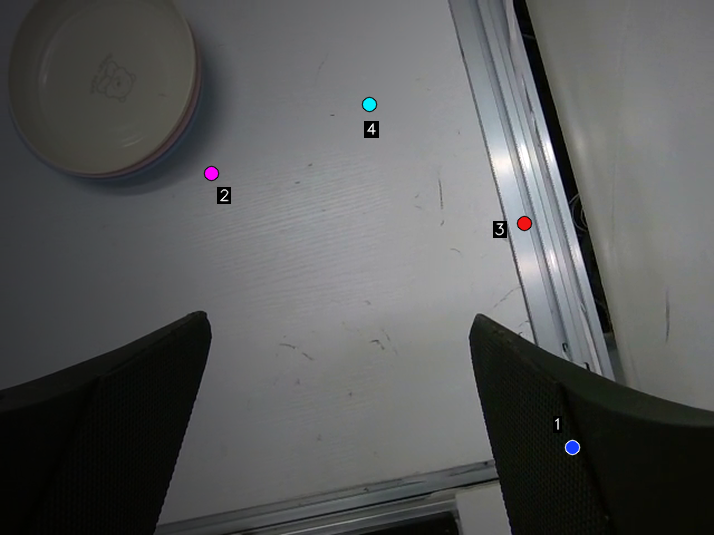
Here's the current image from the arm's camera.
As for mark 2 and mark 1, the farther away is mark 2.
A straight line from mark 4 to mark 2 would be 17.6cm long.
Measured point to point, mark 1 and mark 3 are 38.3cm apart.
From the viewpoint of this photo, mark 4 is 44.4cm away.
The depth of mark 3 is 43.1cm.
